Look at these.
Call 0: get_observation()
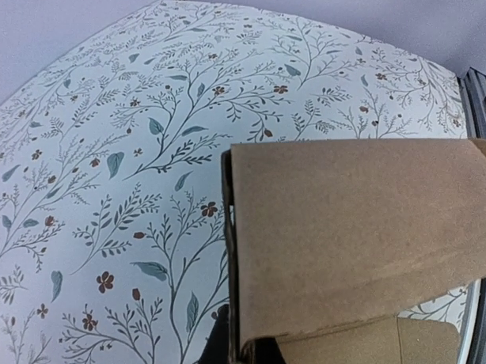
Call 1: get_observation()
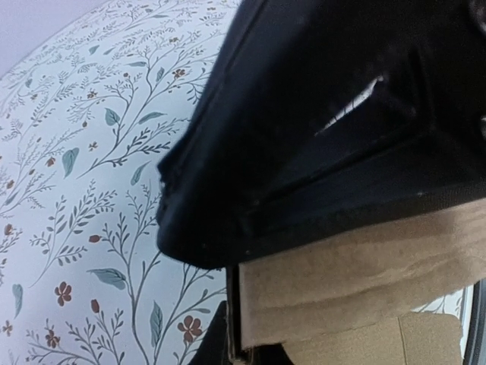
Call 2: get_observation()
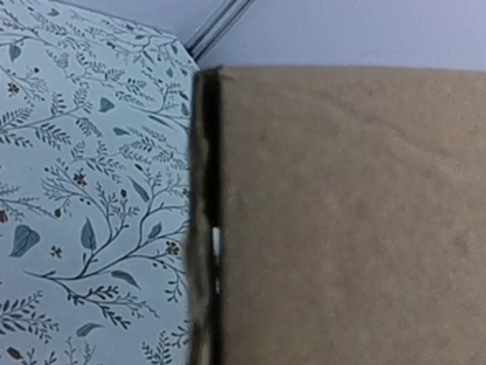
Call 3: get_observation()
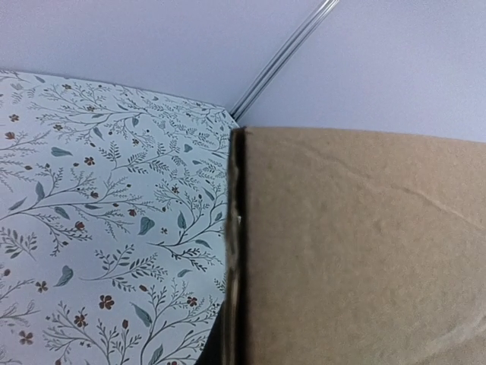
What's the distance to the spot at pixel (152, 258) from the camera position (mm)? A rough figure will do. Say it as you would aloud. Two hundred ninety-five millimetres
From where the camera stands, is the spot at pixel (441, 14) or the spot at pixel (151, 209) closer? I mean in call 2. The spot at pixel (151, 209)
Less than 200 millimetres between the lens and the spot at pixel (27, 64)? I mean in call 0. No
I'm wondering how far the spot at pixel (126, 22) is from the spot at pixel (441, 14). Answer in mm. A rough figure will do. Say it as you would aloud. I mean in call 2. Four hundred eighty-two millimetres
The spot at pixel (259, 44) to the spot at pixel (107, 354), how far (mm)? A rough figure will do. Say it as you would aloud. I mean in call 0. Four hundred thirty-two millimetres
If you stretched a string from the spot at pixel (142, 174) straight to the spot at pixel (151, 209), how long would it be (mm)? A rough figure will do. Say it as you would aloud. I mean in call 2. Forty-two millimetres
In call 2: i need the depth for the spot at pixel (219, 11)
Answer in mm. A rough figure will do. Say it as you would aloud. Seven hundred ninety-six millimetres
